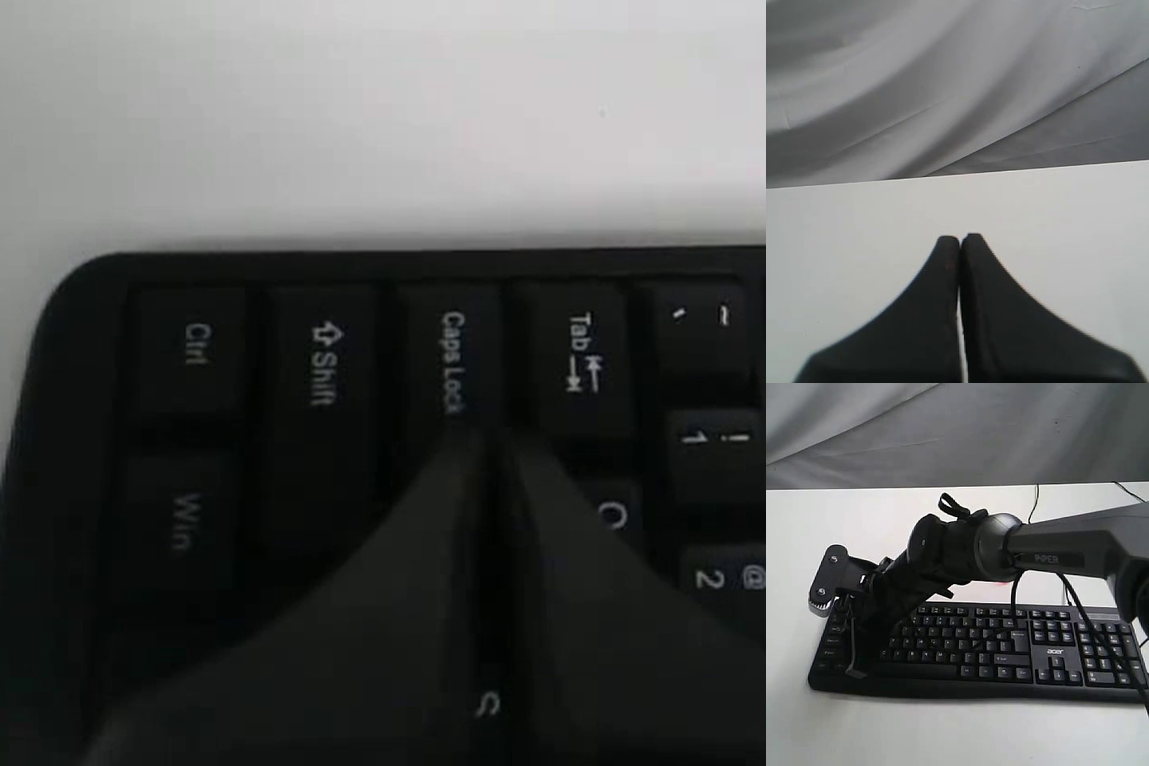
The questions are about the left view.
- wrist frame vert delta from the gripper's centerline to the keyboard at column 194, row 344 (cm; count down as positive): -2
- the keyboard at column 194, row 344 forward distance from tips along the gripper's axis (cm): 2
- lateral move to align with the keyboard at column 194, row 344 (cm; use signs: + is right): -4
